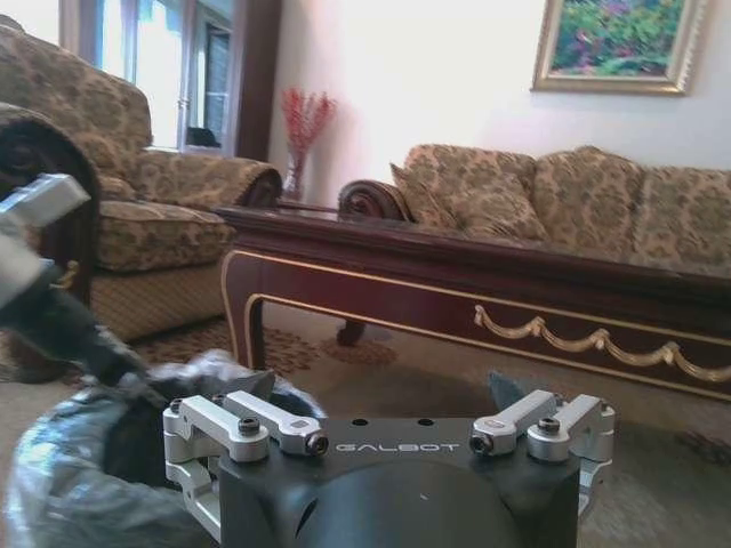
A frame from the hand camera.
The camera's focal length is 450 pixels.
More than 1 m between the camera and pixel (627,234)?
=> Yes.
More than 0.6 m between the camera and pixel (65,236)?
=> Yes.
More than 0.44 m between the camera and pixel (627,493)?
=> Yes.
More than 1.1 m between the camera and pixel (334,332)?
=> Yes.
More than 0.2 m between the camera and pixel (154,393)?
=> Yes.
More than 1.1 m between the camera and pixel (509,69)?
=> Yes.
